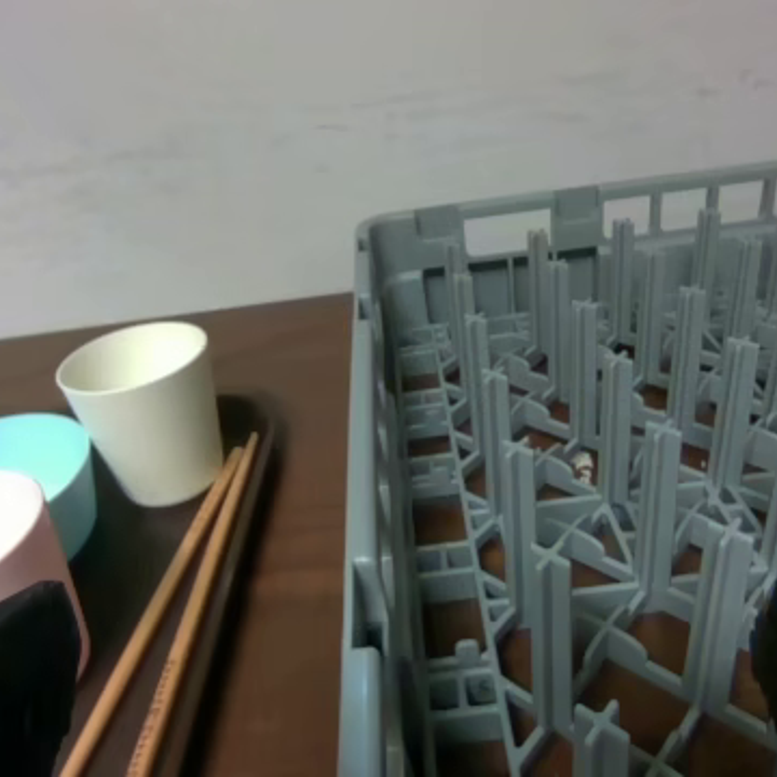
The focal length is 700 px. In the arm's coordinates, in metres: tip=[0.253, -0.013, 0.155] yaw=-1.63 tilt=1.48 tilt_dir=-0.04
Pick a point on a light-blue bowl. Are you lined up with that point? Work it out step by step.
Light-blue bowl: at (35, 443)
Where the gripper would land if lowered vertically: below the image
Error right in the image ≈ -0.227 m
Error up in the image ≈ 0.253 m
Image right, in the arm's axes = (cos(yaw), sin(yaw)) = (cos(-1.63), sin(-1.63)) = (-0.059, -0.998)
Image up, in the arm's axes = (-sin(yaw), cos(yaw)) = (0.998, -0.059)
Move = error right · image right + error up · image up = -0.227 · (-0.059, -0.998) + 0.253 · (0.998, -0.059) = (0.266, 0.212) m
Goal = tip + move = (0.253, -0.013) + (0.266, 0.212) = (0.519, 0.199) m
Distance to move = √(0.266² + 0.212²) = 0.340 m
Lined up (within 0.02 m)? 0.340 ≥ 0.02, so no
